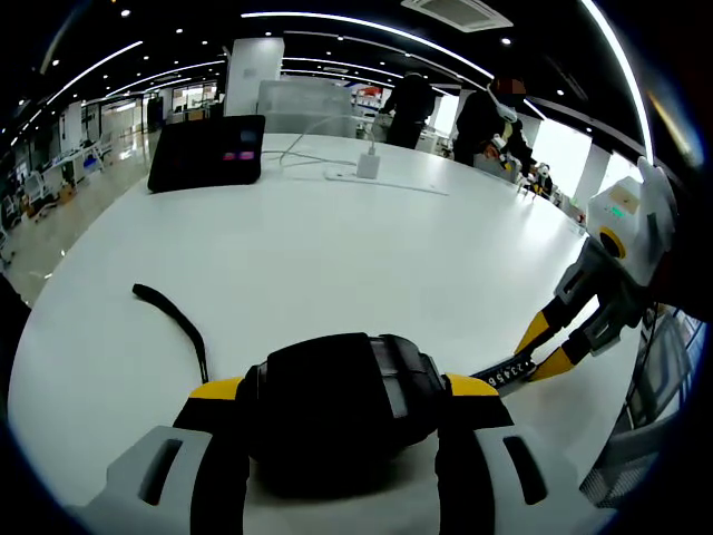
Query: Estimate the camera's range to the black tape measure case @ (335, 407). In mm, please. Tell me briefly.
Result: Looks like 63 mm.
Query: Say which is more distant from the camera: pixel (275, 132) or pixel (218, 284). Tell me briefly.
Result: Looks like pixel (275, 132).
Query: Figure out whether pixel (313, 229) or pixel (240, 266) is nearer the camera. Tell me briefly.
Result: Closer: pixel (240, 266)
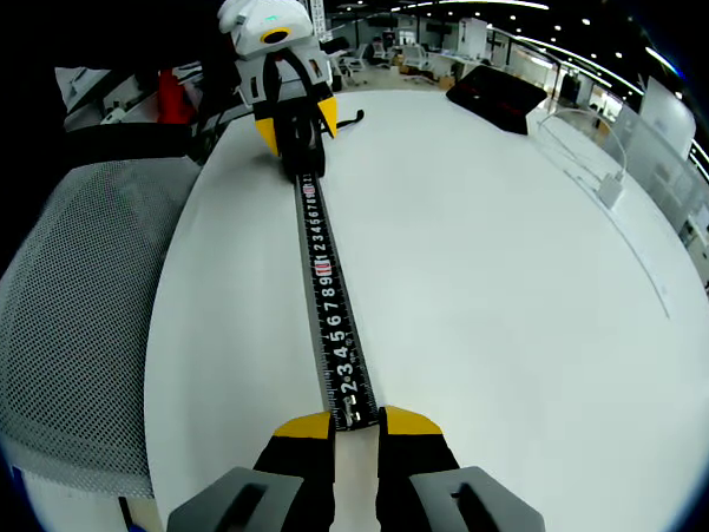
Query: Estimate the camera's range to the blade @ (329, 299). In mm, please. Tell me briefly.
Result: Looks like 160 mm.
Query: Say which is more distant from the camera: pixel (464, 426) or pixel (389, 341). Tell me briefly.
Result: Looks like pixel (389, 341).
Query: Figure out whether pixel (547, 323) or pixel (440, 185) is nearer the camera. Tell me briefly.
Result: Closer: pixel (547, 323)
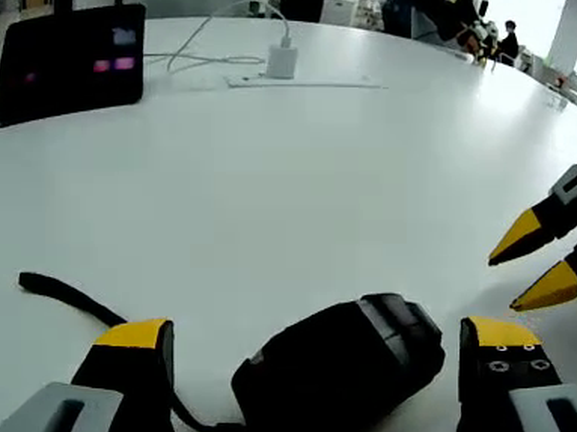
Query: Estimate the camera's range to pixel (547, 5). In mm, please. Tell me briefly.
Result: Looks like 3049 mm.
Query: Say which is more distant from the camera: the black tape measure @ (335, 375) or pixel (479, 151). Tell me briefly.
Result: Looks like pixel (479, 151).
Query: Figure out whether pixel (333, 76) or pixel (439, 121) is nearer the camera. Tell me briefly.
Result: Closer: pixel (439, 121)
